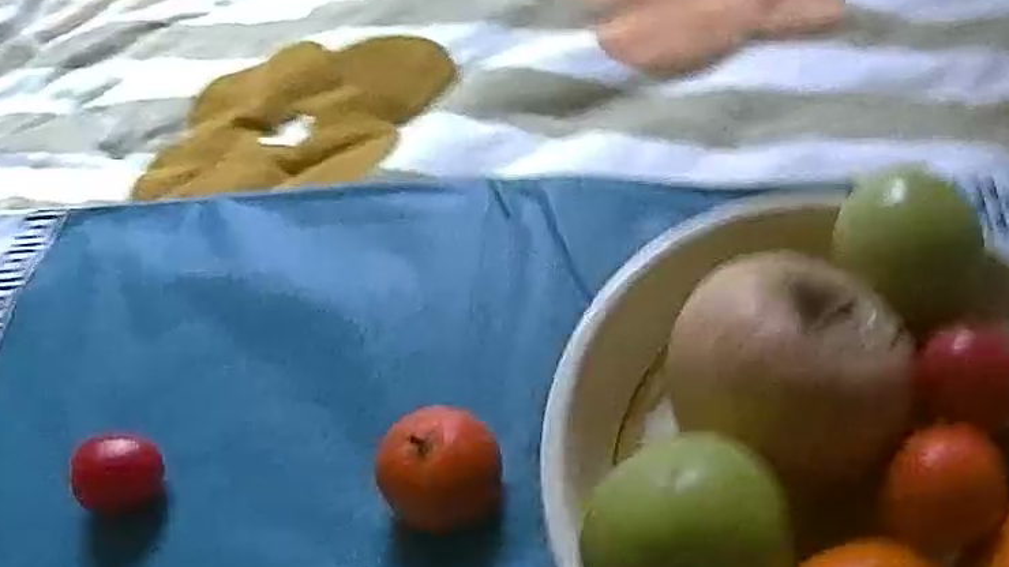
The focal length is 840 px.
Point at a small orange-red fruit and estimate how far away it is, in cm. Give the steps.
Location: (439, 470)
Endpoints: (439, 405), (439, 534)
Size in pixels = 534 − 405 = 129 px
Actual size ≈ 3.9 cm
Distance from the camera = focal length × actual size ÷ size in pixels = 840 × 3.9 ÷ 129 = 25.4 cm
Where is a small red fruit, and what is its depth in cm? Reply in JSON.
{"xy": [115, 473], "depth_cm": 27.1}
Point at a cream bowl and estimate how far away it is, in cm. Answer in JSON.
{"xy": [569, 423], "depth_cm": 23.7}
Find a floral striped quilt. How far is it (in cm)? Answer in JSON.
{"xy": [432, 41], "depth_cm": 71.5}
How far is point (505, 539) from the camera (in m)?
0.255
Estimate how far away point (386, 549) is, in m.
0.261
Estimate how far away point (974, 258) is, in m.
0.216
